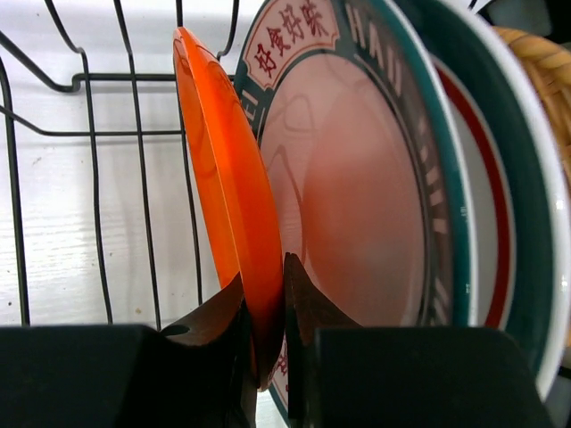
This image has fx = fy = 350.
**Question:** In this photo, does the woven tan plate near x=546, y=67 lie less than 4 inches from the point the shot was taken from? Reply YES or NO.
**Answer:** NO

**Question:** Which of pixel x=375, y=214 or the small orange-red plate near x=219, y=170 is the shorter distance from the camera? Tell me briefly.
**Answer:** Looks like the small orange-red plate near x=219, y=170.

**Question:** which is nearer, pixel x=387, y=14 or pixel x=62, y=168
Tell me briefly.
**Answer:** Pretty sure it's pixel x=387, y=14.

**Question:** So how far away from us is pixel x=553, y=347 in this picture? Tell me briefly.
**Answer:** Roughly 3.2 inches.

